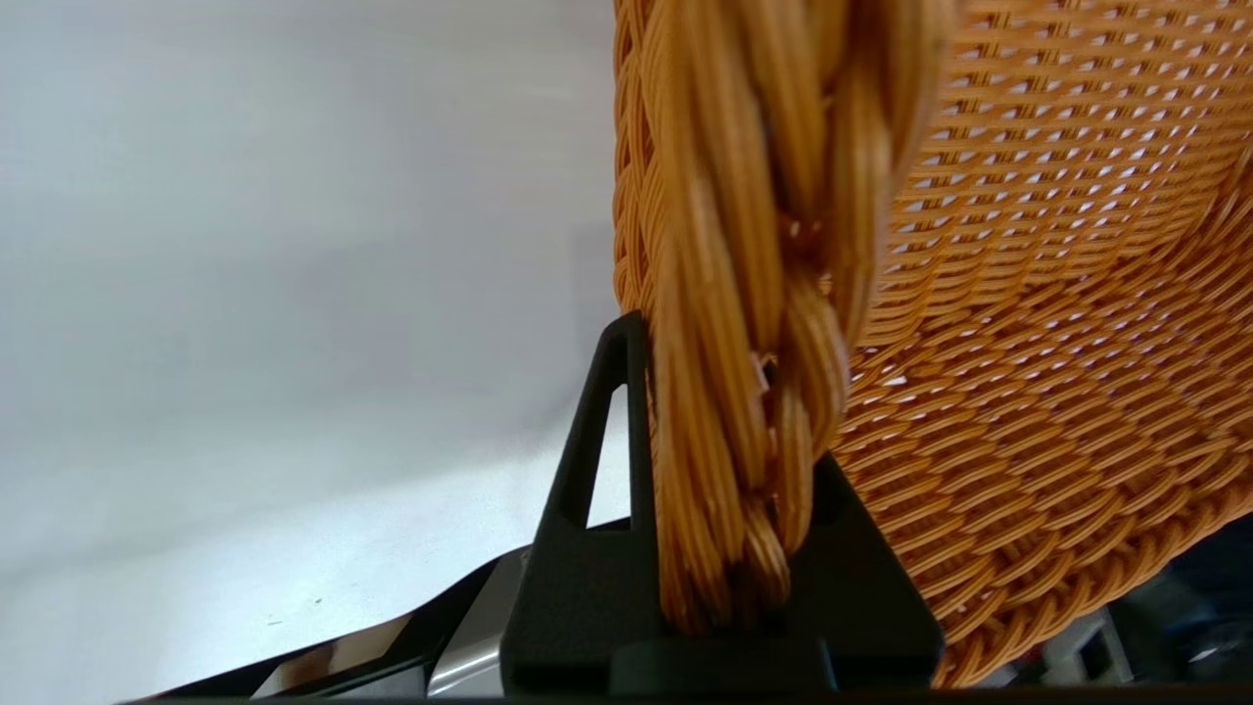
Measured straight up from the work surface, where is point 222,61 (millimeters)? 0 millimetres
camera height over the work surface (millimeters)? 168 millimetres
